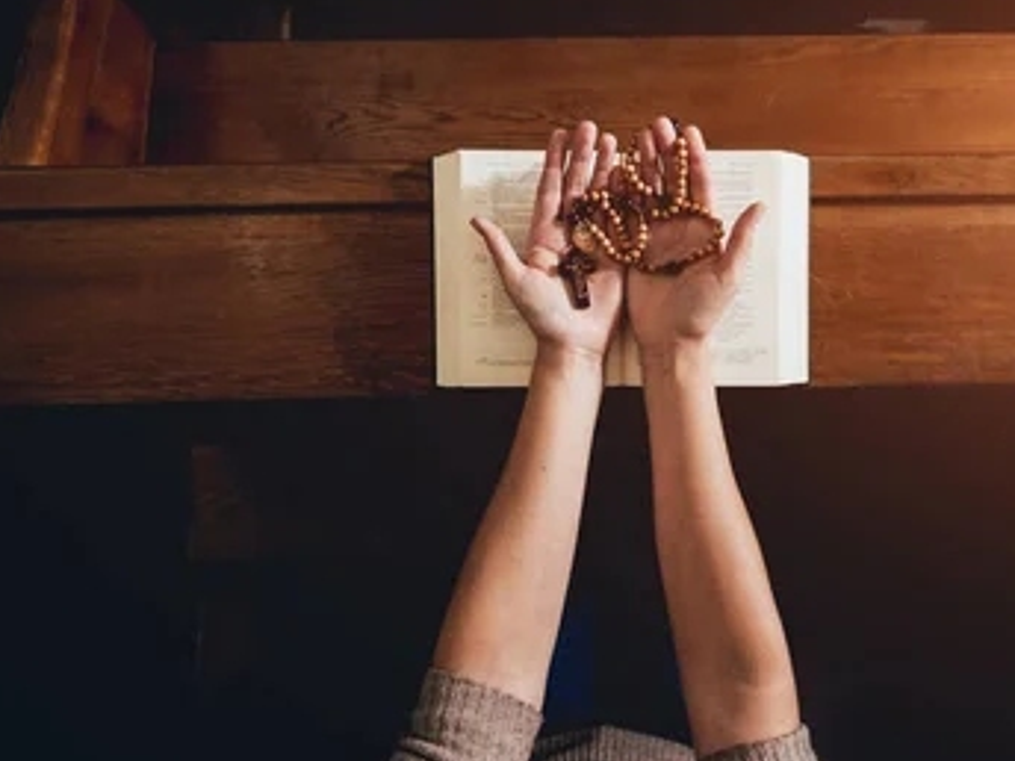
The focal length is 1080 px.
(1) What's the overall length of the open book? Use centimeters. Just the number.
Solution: 28.0
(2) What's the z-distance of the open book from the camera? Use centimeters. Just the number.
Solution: 82.2
